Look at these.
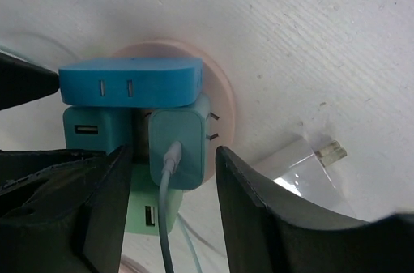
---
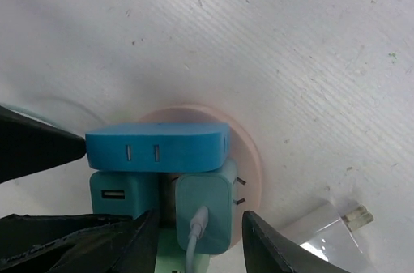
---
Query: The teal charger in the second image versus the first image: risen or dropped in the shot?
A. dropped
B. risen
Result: A.
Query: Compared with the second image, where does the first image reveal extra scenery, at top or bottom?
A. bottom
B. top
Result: A.
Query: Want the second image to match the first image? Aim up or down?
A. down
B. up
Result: A.
